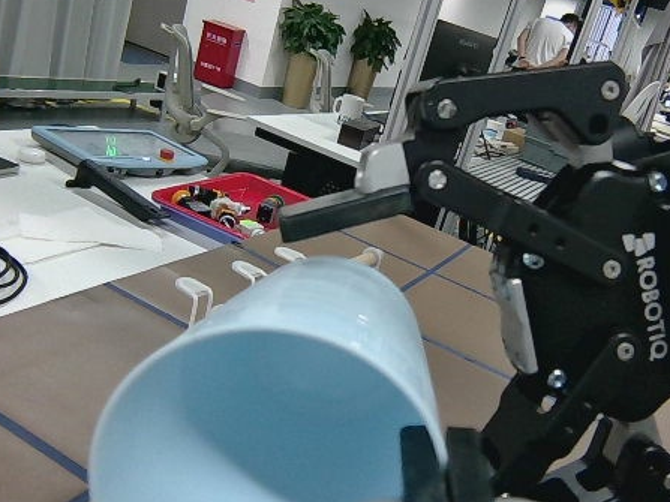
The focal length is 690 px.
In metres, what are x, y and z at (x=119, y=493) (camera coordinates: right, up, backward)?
(-0.049, -0.055, -0.165)

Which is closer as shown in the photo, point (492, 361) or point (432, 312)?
point (492, 361)

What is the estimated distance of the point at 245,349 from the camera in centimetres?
21.4

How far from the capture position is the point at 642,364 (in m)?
0.20

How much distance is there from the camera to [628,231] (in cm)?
19.5

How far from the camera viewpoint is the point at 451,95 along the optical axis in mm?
183

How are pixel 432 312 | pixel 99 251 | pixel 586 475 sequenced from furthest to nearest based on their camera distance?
pixel 99 251
pixel 432 312
pixel 586 475

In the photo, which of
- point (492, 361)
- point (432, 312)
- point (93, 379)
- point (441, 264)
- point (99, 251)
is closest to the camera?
point (93, 379)

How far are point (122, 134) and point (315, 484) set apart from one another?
1437 mm

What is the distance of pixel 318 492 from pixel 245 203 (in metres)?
1.21

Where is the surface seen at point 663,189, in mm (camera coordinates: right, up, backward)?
(95, 18, -194)

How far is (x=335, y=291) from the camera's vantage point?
179 mm

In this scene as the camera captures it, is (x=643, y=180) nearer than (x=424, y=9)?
Yes

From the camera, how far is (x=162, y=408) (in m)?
0.18

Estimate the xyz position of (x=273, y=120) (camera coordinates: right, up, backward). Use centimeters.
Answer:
(-19.6, 41.9, -223.8)

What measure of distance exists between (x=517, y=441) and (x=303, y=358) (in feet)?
0.23

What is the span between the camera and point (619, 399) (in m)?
0.21

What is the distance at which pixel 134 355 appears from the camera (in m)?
0.71

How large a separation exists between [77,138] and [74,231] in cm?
38.4

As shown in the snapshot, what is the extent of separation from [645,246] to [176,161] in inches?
52.87

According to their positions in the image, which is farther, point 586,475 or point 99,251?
point 99,251

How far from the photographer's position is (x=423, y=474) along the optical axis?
0.445 feet
